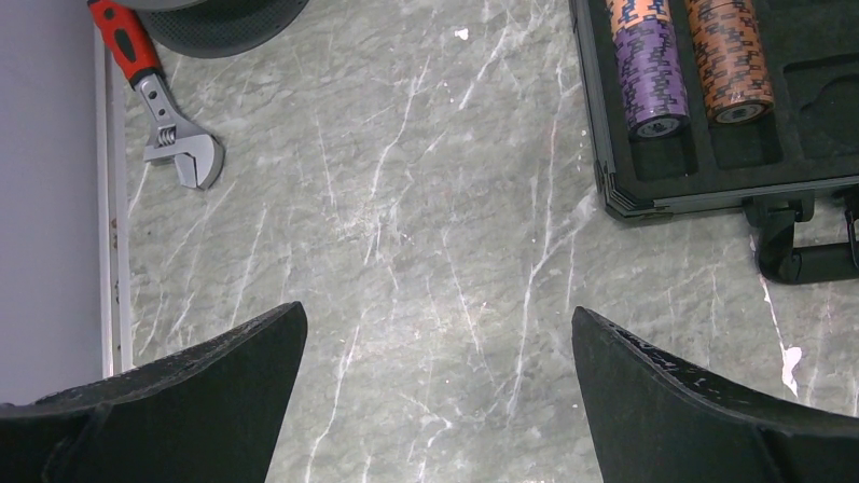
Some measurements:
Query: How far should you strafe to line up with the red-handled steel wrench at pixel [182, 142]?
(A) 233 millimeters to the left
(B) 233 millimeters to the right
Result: A
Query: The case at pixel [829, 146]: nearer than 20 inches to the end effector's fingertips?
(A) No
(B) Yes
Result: B
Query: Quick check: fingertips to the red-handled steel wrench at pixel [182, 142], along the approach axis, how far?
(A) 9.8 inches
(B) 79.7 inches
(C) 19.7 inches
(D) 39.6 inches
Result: A
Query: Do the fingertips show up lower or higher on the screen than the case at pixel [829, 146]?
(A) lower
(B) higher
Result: A
